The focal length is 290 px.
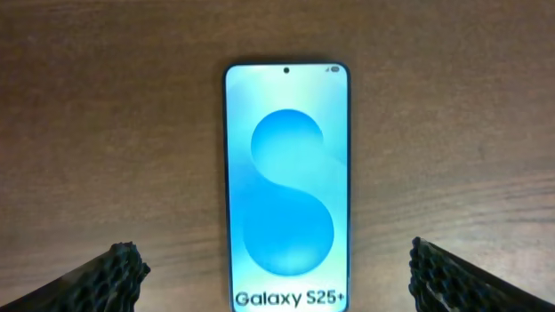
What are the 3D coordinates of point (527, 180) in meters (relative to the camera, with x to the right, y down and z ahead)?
(0.166, 0.016, 0.188)

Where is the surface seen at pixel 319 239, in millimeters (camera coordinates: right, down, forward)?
(26, 52, 179)

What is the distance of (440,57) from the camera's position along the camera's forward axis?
181 mm

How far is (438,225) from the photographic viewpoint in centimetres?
18.9

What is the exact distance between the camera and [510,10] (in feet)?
0.590

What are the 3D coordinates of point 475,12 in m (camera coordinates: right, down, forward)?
(0.125, -0.091, 0.179)

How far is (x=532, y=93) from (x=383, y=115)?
9.8 centimetres

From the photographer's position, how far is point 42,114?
178 mm

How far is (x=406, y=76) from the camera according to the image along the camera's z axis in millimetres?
181

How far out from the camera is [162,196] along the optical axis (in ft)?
0.601

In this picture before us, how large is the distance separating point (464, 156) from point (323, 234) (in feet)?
0.347

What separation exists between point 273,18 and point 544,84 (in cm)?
17.9

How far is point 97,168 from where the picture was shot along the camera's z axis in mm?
181

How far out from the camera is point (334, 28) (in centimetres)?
17.8

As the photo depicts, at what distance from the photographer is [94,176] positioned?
7.14 inches

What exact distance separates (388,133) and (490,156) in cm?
7.0

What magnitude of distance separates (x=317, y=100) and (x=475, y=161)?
11.3 centimetres

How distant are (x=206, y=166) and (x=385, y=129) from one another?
0.381 feet
